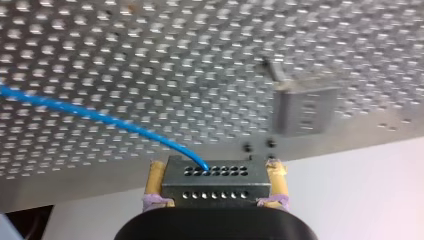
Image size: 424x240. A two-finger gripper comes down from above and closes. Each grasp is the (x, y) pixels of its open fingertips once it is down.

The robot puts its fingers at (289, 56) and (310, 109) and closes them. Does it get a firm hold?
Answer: No

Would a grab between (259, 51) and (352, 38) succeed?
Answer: No

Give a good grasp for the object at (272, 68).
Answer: [[257, 101], [341, 91]]

